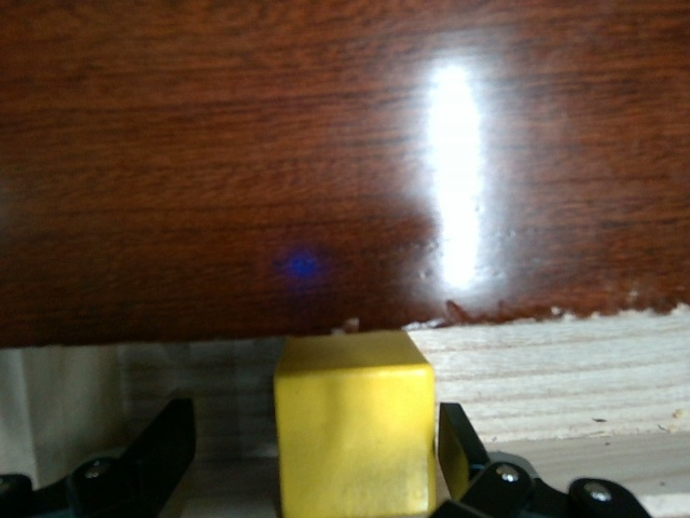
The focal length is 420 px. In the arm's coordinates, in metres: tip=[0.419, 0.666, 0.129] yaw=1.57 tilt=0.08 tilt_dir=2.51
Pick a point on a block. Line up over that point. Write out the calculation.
Block: pixel (354, 421)
Where the gripper would land: (320, 412)
Offset right in the picture ≈ 0.011 m
Offset up in the picture ≈ 0.011 m (measured parallel to the ground, though from here the point appears below the landing spot)
Picture right, in the arm's axes = (cos(yaw), sin(yaw)) = (cos(1.57), sin(1.57)) = (0.001, 1.000)
Picture up, in the arm's axes = (-sin(yaw), cos(yaw)) = (-1.000, 0.001)
Move = offset right × picture right + offset up × picture up = 0.011 × (0.001, 1.000) + 0.011 × (-1.000, 0.001) = (-0.011, 0.011) m
Target = tip + move = (0.419, 0.666) + (-0.011, 0.011) = (0.408, 0.677) m
Distance to move = √((-0.011)² + 0.011²) = 0.016 m
Lined up before moving (within 0.02 m)? 0.016 < 0.02, so yes
